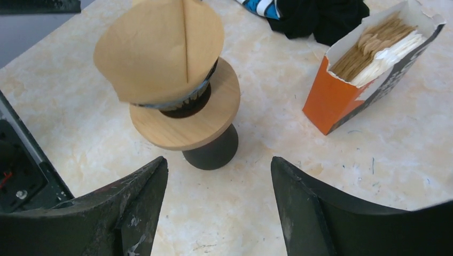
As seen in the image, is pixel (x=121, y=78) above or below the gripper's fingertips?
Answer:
Above
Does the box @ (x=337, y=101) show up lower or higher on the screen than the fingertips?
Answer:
Higher
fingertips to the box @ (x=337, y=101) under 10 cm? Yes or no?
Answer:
No
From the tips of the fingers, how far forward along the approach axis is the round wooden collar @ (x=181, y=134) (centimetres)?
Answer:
~5.9 cm
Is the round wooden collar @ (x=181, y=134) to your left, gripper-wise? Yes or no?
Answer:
Yes
